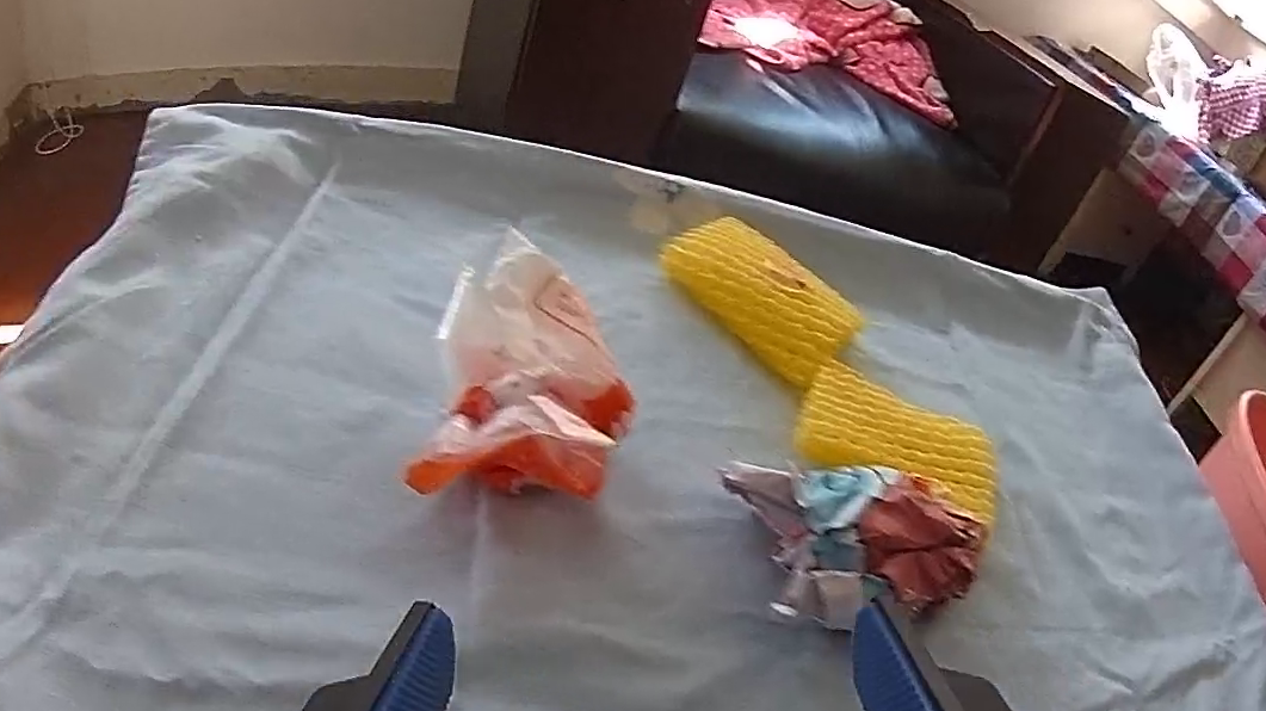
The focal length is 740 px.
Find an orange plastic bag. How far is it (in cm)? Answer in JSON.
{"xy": [542, 397], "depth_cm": 18.1}
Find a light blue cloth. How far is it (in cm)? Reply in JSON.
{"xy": [171, 527], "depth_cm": 16.3}
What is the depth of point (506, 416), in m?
0.180
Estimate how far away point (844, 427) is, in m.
0.245
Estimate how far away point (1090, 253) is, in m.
1.702
